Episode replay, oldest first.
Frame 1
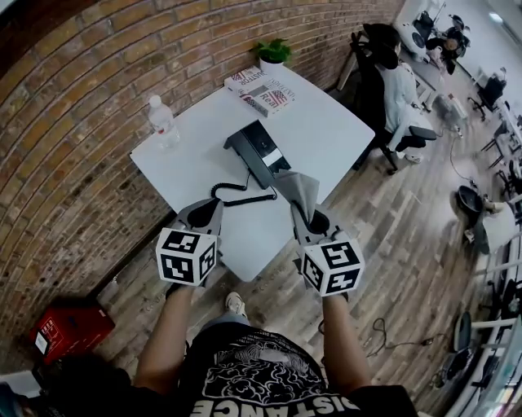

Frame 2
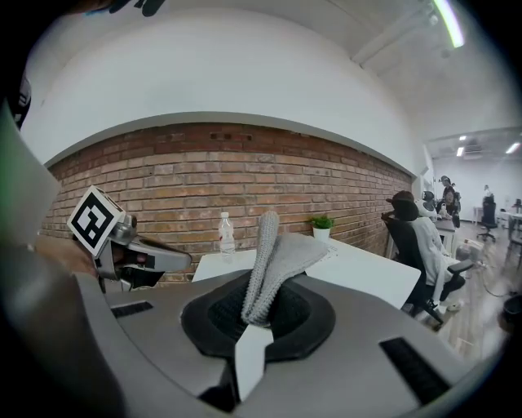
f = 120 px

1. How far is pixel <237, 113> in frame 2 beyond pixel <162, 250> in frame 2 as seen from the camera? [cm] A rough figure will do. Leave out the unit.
33
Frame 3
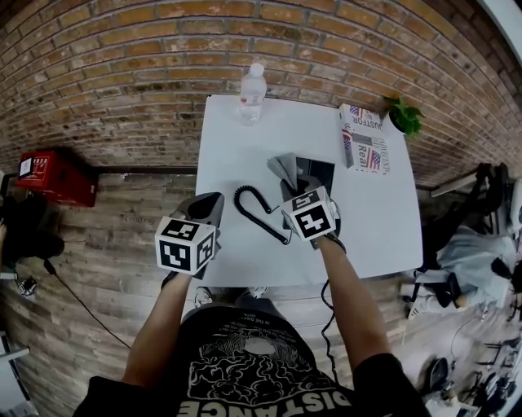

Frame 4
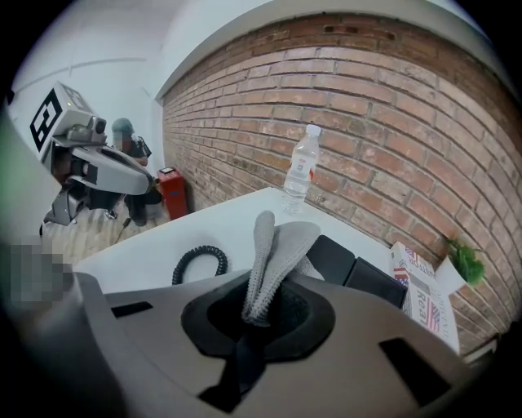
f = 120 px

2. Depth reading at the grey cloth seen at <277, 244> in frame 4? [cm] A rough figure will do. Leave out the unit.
11
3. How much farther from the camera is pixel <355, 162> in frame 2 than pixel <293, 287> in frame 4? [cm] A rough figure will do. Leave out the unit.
80
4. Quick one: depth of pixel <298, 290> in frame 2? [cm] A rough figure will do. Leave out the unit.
6
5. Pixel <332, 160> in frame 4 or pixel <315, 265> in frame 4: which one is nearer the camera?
pixel <315, 265> in frame 4
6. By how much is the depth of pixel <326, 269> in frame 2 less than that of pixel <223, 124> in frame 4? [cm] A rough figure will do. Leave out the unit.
15
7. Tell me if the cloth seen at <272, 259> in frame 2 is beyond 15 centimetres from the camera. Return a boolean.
False
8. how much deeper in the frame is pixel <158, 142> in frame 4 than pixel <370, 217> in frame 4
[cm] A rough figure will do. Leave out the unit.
126
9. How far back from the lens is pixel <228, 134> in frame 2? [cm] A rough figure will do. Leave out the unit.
60
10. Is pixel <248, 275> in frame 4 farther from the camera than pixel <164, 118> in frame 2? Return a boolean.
False
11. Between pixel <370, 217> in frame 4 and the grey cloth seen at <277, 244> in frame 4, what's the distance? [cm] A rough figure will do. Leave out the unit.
36
